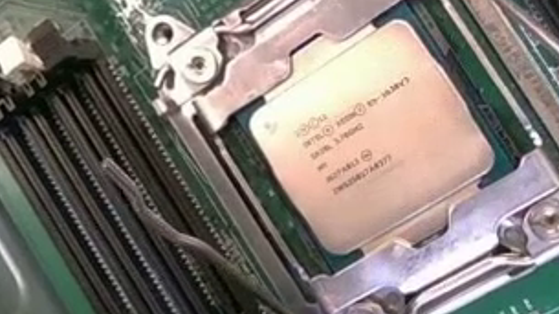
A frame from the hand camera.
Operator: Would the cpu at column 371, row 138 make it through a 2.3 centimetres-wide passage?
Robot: no
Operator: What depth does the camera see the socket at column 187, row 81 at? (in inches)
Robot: about 6.7 inches
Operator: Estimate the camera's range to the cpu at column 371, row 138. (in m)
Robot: about 0.157 metres
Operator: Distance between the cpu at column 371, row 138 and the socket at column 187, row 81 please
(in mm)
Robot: about 45 millimetres
